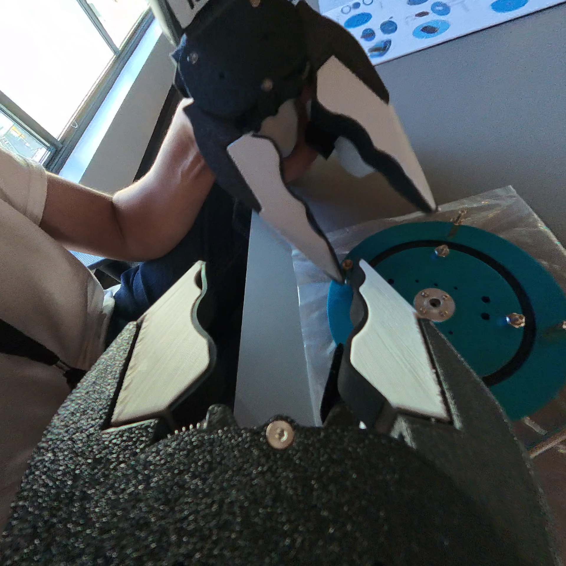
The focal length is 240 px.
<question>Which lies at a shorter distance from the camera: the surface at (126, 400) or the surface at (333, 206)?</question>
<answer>The surface at (126, 400)</answer>
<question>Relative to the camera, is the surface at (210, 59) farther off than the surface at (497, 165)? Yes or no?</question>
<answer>No</answer>
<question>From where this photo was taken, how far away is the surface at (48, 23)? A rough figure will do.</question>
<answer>About 1.54 m</answer>
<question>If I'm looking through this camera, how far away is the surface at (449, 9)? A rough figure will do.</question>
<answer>About 0.30 m</answer>
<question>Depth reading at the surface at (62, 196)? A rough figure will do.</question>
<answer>About 0.28 m</answer>
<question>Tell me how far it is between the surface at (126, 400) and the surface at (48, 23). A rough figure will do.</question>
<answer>About 2.71 m</answer>
